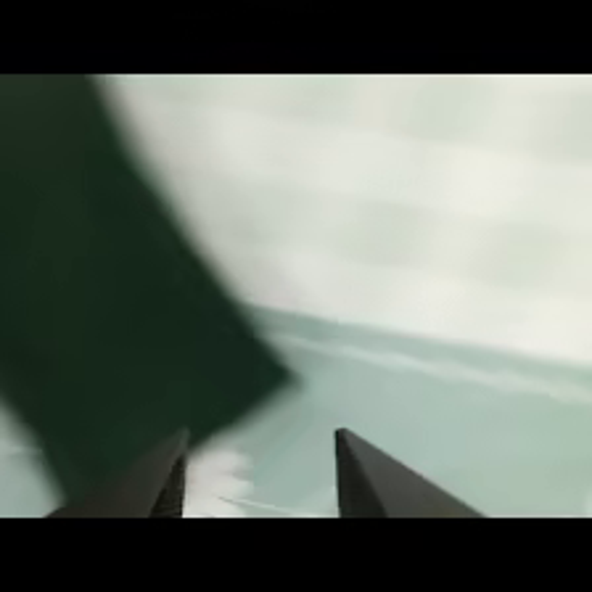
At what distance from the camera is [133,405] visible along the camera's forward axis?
43.0 centimetres

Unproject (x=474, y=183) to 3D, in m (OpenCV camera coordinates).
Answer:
(0.129, -0.086, 0.360)

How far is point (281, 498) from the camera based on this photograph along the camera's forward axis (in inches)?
16.45

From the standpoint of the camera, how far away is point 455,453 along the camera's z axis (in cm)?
38.7

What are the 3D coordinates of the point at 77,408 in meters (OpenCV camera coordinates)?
(-0.130, 0.058, 0.438)

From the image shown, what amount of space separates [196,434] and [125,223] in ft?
0.503

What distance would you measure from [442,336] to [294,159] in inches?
5.68

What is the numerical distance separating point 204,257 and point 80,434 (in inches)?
6.33

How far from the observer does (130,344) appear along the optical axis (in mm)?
423

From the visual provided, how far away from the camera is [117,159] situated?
40.3cm

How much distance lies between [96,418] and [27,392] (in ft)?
0.180

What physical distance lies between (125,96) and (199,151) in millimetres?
62

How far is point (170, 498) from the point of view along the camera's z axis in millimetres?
166

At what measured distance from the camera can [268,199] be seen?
386mm

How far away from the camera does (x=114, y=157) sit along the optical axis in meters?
0.403

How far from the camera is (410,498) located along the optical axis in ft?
0.461

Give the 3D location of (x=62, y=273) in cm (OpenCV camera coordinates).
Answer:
(-13.6, -3.9, 42.4)

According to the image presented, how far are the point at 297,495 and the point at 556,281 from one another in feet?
0.702
